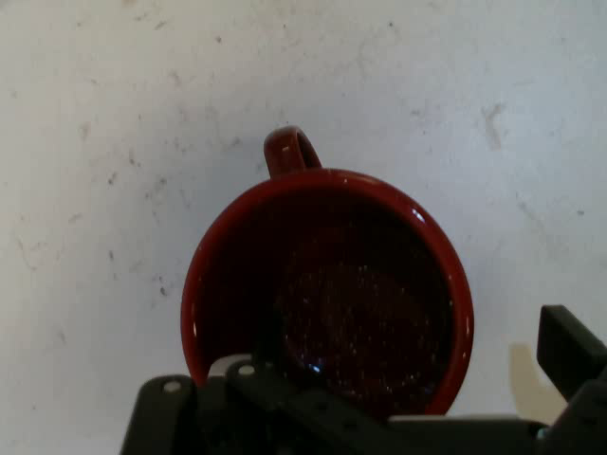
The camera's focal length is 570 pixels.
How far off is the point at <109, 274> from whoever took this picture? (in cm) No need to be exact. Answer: ~31 centimeters.
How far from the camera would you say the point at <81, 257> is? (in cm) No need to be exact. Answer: ~32 centimeters.
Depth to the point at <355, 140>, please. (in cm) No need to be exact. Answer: ~28 centimeters.
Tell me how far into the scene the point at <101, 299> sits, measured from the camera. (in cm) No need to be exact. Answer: ~31 centimeters.
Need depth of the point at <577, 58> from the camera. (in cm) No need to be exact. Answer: ~26 centimeters.
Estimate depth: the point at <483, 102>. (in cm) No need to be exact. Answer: ~27 centimeters.
